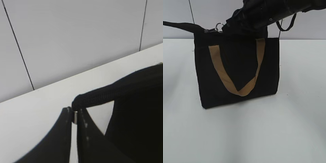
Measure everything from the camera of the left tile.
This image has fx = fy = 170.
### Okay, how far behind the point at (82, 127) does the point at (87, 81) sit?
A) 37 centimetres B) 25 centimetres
A) 37 centimetres

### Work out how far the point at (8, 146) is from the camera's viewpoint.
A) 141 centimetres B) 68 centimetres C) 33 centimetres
C) 33 centimetres

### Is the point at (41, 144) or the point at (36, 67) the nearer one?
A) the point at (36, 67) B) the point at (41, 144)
B) the point at (41, 144)

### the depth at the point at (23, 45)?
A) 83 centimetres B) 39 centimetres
B) 39 centimetres

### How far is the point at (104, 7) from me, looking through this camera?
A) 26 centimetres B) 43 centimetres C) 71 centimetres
B) 43 centimetres

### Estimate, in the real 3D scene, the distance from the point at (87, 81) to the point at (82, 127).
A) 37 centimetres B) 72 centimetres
A) 37 centimetres

